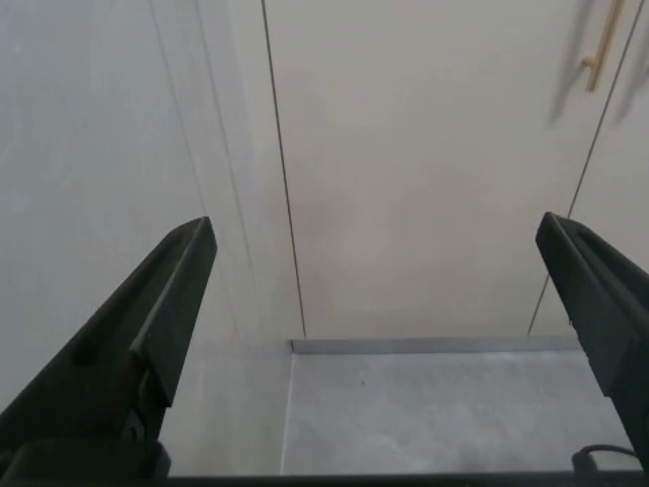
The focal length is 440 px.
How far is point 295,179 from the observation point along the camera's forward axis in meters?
0.555

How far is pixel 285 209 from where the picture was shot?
1.909ft

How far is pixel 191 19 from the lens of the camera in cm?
32.4

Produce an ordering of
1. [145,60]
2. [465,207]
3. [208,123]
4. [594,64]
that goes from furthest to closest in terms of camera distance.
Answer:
[465,207]
[594,64]
[208,123]
[145,60]

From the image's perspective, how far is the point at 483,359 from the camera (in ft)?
2.680

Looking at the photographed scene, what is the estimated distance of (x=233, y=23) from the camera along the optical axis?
0.440 m

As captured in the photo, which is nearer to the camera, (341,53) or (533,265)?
(341,53)

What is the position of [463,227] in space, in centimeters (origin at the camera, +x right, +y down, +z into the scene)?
(19.3, -2.2, 60.5)

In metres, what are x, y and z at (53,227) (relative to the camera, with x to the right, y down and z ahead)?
(-0.109, -0.006, 0.182)

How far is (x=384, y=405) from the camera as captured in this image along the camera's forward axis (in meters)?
0.763

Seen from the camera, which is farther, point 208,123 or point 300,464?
point 300,464

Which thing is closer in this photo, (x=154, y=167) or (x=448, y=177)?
(x=154, y=167)

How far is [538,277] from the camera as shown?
2.178 ft

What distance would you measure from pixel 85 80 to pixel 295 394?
2.192ft

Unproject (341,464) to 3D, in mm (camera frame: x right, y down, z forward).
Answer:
(27, 353, 695)

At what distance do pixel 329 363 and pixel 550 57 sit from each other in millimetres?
604

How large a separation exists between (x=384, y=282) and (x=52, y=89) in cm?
53.7

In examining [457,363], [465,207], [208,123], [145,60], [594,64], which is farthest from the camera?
[457,363]

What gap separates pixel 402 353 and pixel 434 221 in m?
0.330

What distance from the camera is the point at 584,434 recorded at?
0.699 metres

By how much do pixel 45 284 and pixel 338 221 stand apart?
0.438 m

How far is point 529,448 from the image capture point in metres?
0.694

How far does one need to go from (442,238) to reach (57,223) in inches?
20.18
